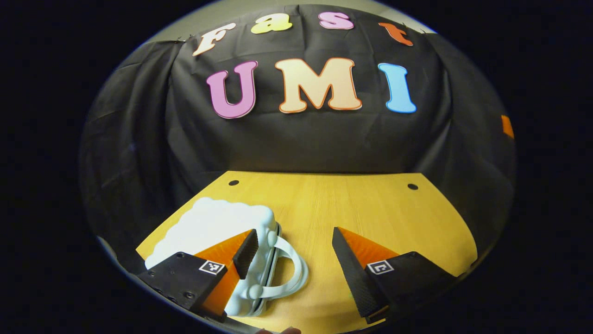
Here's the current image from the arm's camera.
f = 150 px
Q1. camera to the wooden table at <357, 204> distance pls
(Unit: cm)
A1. Roughly 44.3 cm.

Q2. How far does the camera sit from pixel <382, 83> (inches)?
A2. 18.0 in or so.

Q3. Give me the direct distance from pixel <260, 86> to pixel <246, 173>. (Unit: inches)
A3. Estimated: 18.8 in.

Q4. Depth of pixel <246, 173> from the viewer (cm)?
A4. Roughly 72.8 cm.

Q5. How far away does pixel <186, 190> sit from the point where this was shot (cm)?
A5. Estimated at 80.6 cm.

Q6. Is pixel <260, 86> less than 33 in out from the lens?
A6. yes

